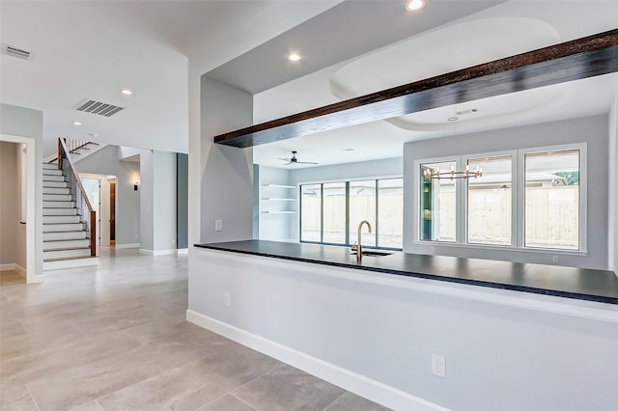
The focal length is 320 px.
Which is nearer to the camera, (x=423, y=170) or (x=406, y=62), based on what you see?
(x=406, y=62)

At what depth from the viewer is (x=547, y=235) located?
547 centimetres

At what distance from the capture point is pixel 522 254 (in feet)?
18.5

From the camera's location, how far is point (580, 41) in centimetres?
146

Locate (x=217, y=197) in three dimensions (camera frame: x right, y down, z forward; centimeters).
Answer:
(-99, -9, 346)

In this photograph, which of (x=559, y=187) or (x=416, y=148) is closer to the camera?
(x=559, y=187)

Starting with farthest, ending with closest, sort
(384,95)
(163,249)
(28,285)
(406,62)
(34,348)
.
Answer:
(163,249) > (28,285) > (406,62) > (34,348) > (384,95)

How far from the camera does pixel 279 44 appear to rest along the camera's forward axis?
2.67 metres

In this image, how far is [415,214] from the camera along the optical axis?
6.94 m

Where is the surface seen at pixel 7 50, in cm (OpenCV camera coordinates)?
(-312, -160, 331)

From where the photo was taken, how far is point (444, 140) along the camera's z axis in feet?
21.7

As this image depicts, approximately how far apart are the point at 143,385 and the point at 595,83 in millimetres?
5568

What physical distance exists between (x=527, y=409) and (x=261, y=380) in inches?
65.3

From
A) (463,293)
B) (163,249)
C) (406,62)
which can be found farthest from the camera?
(163,249)

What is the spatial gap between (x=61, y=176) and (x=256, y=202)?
213 inches

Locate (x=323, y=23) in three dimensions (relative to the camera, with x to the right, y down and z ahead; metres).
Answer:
(0.11, -1.34, 2.36)

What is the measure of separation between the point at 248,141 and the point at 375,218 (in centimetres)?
746

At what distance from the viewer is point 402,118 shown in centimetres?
594

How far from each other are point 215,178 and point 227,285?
3.72 feet

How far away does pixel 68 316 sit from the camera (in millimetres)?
3730

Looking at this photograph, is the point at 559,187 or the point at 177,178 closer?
the point at 559,187

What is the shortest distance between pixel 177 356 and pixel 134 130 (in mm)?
5390

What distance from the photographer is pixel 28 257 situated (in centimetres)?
532
